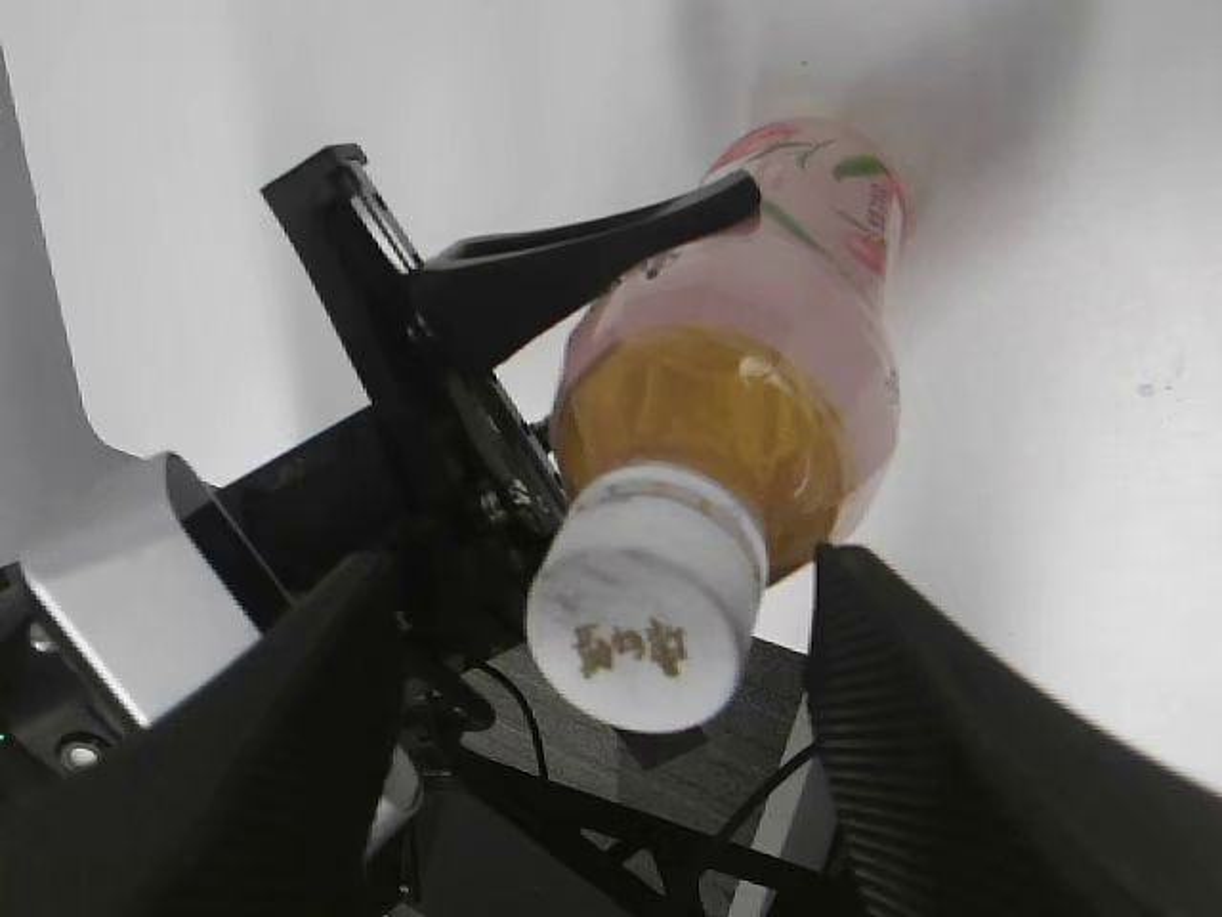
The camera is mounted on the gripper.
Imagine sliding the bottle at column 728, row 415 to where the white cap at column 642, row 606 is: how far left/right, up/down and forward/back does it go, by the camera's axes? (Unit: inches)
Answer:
0.5 in to the left, 0.9 in down, 0.8 in back
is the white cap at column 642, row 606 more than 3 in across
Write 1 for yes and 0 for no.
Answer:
0
